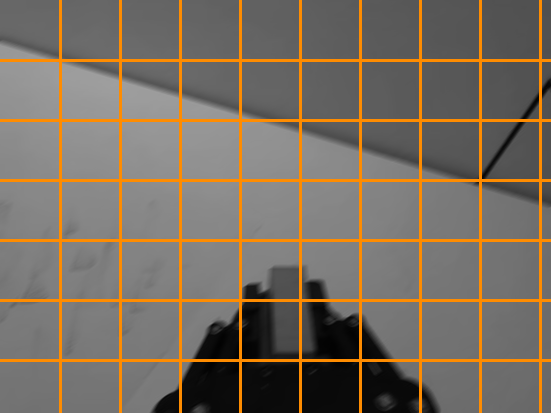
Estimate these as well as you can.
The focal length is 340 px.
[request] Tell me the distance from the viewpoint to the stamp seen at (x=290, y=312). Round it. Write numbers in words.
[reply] fourteen centimetres
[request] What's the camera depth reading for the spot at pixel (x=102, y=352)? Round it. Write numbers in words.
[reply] twenty centimetres
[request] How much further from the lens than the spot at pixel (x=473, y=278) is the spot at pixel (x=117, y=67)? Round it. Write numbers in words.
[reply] twelve centimetres
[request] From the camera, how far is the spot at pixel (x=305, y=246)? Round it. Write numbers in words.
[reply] twenty-seven centimetres
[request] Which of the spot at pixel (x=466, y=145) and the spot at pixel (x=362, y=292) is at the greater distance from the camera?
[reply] the spot at pixel (x=466, y=145)
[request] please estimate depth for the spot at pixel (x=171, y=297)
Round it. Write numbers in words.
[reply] twenty-three centimetres
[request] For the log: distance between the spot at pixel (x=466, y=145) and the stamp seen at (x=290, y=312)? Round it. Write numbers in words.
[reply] twenty-nine centimetres
